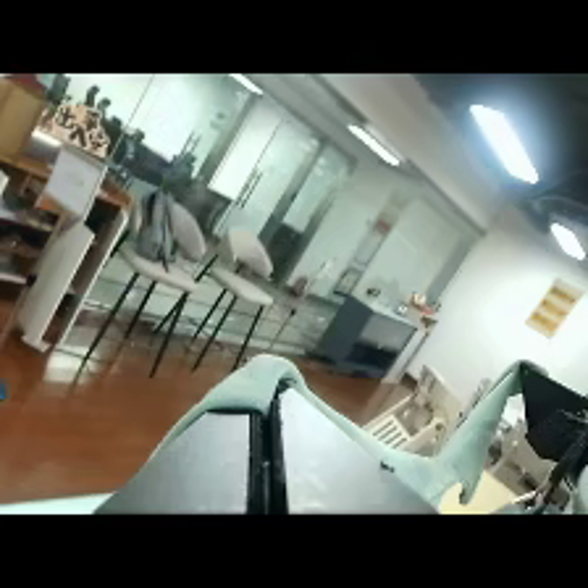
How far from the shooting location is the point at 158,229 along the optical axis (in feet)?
14.488
